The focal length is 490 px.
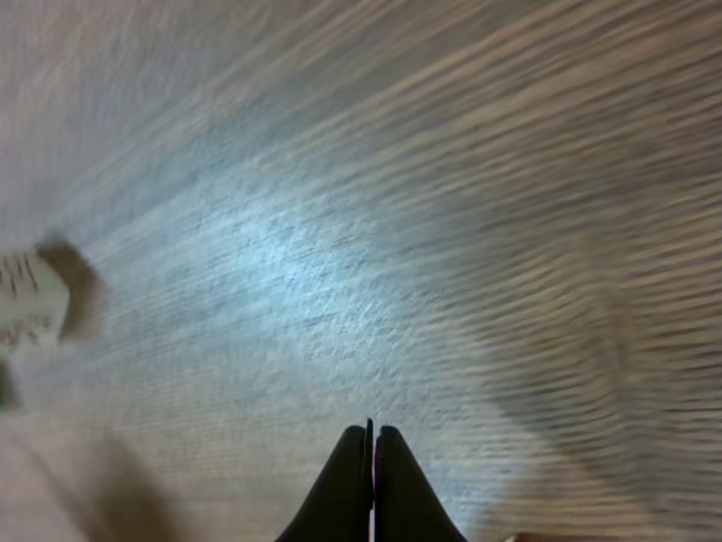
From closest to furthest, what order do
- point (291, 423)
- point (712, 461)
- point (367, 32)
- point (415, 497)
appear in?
point (415, 497) < point (712, 461) < point (367, 32) < point (291, 423)

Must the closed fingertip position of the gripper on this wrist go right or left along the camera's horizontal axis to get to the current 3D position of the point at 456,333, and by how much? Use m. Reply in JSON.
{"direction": "right", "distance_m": 0.020}

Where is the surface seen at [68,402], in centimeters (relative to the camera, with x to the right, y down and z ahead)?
(-12.2, 5.5, 20.5)

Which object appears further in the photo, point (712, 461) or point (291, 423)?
point (291, 423)

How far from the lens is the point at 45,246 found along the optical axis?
19.4 centimetres

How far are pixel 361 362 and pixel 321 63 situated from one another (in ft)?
0.248

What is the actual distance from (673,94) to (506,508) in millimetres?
95

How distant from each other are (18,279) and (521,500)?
0.610 feet

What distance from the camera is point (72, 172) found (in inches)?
6.99

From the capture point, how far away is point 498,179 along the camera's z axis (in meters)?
0.103

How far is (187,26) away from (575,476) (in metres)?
0.153

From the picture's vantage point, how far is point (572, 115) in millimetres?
94

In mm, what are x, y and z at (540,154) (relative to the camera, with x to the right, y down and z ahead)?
(36, -24, 98)

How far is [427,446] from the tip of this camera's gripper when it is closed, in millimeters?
33

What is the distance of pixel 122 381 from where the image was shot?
18.4cm

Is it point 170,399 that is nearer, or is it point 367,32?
point 367,32

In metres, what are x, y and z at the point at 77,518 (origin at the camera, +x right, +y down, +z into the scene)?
(-0.126, 0.110, 0.219)

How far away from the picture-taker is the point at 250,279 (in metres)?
0.143

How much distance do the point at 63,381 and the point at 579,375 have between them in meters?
0.200

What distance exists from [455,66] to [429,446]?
90mm

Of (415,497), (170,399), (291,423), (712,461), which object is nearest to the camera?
(415,497)

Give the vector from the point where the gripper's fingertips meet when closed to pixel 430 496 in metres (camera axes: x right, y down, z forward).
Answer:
(0.007, -0.004, -0.030)

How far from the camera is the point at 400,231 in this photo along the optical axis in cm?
11.6

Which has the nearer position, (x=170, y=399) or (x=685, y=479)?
(x=685, y=479)

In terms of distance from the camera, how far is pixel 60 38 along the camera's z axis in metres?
0.168

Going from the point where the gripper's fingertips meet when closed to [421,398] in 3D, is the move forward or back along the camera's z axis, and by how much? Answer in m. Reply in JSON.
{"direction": "forward", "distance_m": 0.026}

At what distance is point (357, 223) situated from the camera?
0.122m
